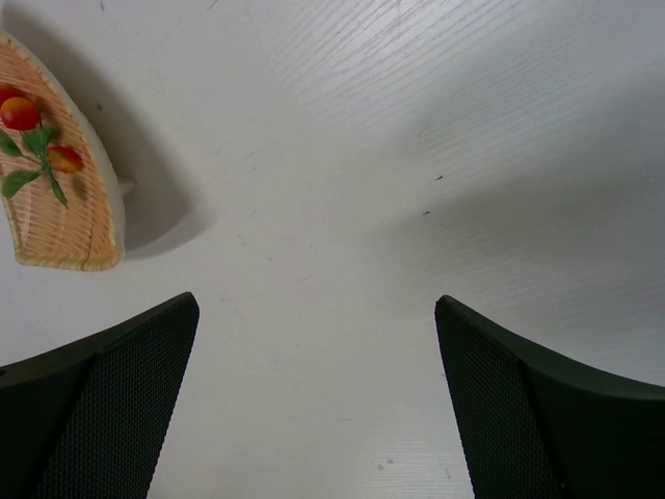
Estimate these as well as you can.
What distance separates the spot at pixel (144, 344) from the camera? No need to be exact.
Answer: 0.11m.
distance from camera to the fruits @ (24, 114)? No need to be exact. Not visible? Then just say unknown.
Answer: 0.32m.
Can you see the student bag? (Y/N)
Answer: N.
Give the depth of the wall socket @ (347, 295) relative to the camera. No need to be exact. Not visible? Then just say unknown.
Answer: unknown
